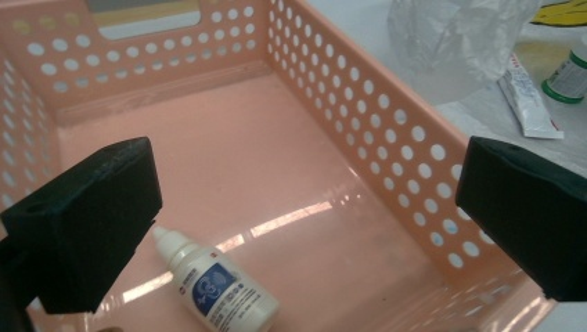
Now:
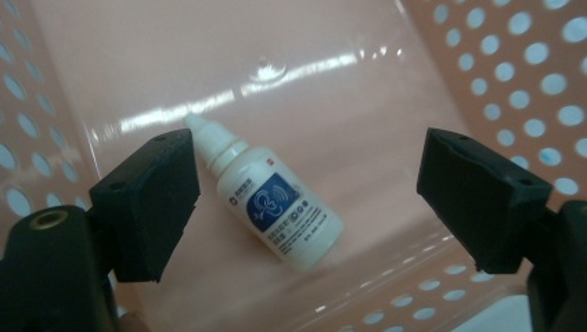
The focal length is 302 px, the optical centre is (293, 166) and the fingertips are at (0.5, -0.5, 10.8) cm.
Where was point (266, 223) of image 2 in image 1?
[207, 306]
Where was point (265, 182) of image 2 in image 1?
[207, 270]
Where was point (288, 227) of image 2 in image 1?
[225, 307]
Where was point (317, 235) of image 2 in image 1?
[250, 312]
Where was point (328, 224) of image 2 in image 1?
[262, 303]
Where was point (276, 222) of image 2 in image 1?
[215, 303]
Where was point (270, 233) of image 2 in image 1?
[211, 315]
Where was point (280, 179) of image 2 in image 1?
[220, 267]
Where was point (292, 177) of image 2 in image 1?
[233, 266]
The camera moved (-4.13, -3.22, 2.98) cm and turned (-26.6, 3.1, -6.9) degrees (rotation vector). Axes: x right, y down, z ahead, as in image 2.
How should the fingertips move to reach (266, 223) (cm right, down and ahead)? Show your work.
Match in image 1: (207, 306)
Lens distortion: small
Without the rotation = (207, 306) rotated by (26.6, -3.1, 6.9) degrees = (190, 147)
Parallax in x = 190 - 266 = -76 px
Pixels from centre = 190 - 293 = -103 px
Depth = (focal length · move right - pixels from centre · move ahead) / parallax = (302 · (-4.13) - (-103) · 2.98) / (-76) = (-1247.26 - (-306.94)) / (-76) = -940.32 / (-76) = 12.4 cm
Right of the camera = (x - centre x) · depth / focal length = (266 - 293) · 12.4 / 302 = -1.1 cm
Down from the camera = (y - centre y) · depth / focal length = (223 - 166) · 12.4 / 302 = 2.3 cm
From the fingertips = (right, down, depth) - fingertips = (-1.1, 2.3, 12.4) - (0.5, -0.5, 10.8) = (-1.6, 2.8, 1.6) cm
Between the fingers? no
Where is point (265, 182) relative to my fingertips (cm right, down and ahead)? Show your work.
Match in image 1: (207, 270)
Lens distortion: small
Without the rotation = (207, 270) rotated by (26.6, -3.1, 6.9) degrees = (189, 115)
Parallax in x = 189 - 265 = -76 px
Pixels from centre = 189 - 293 = -104 px
Depth = (focal length · move right - pixels from centre · move ahead) / parallax = (302 · (-4.13) - (-104) · 2.98) / (-76) = (-1247.26 - (-309.92)) / (-76) = -937.34 / (-76) = 12.3 cm
Right of the camera = (x - centre x) · depth / focal length = (265 - 293) · 12.3 / 302 = -1.1 cm
Down from the camera = (y - centre y) · depth / focal length = (182 - 166) · 12.3 / 302 = 0.7 cm
From the fingertips = (right, down, depth) - fingertips = (-1.1, 0.7, 12.3) - (0.5, -0.5, 10.8) = (-1.6, 1.2, 1.5) cm
Between the fingers? maybe
